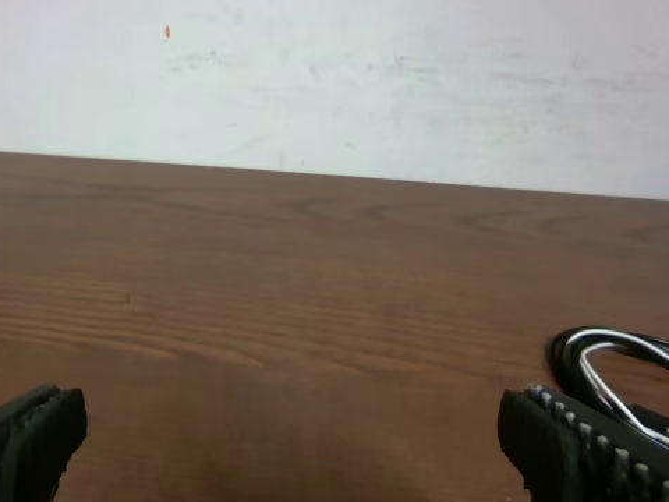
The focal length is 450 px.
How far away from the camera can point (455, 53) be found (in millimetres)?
537

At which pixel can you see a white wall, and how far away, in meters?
[406, 84], 0.555 meters

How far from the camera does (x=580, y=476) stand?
0.072 metres

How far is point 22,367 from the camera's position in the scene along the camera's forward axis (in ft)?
0.958

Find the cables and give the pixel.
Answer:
(647, 379)

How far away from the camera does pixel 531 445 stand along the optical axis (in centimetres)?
8.4

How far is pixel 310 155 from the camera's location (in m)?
0.600

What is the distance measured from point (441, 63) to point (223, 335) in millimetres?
406

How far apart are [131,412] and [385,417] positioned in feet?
0.530

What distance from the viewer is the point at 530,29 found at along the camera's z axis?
1.726ft

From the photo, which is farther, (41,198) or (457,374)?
(41,198)

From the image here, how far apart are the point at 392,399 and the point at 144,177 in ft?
1.390

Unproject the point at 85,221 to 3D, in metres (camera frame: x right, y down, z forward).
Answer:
(-0.266, -0.032, 0.461)

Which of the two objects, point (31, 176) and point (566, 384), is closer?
point (566, 384)

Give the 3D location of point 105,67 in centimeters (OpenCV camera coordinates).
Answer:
(-28.5, -22.8, 53.7)

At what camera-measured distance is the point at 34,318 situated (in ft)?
1.090

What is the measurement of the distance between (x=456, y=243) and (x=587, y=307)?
13.4 cm

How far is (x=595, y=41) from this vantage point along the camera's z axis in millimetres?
534

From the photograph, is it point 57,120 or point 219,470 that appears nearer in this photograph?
point 219,470
